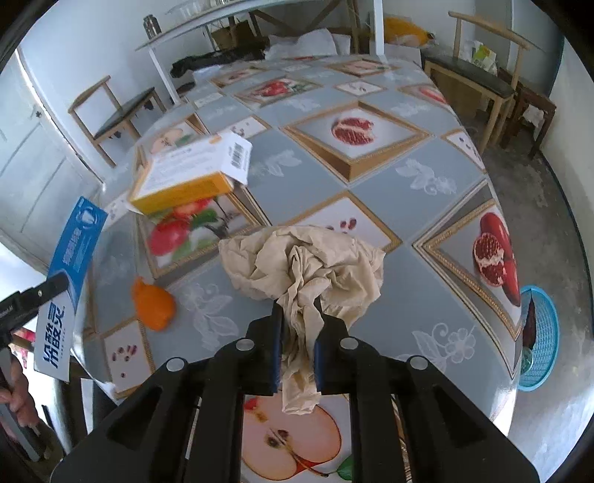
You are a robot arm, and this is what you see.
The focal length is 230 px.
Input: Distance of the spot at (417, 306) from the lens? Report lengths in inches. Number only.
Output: 5.0
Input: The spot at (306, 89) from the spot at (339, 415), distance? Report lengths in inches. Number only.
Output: 16.4
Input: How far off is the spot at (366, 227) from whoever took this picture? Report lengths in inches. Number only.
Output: 6.6
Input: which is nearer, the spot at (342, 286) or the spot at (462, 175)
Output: spot at (342, 286)
